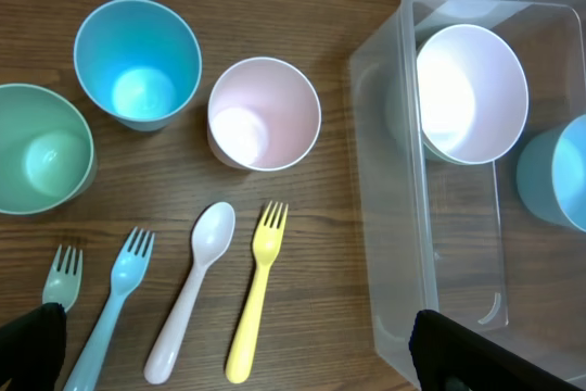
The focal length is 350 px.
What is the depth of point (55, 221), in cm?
28.0
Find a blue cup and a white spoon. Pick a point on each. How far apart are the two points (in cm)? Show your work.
Blue cup: pixel (551, 166), depth ≈ 30.6 cm
White spoon: pixel (214, 228), depth ≈ 29.8 cm
Gap in the image plane ≈ 30.0 cm
Depth gap = 30.6 - 29.8 = 0.8 cm
Straight-line distance = √(gap in the image plane² + depth gap²) = √(30.0² + 0.8²) = 30.0 cm
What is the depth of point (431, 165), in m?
0.356
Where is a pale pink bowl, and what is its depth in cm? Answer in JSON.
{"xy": [265, 113], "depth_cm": 30.0}
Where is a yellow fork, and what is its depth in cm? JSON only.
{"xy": [272, 223], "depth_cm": 31.9}
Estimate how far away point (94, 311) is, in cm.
28.5
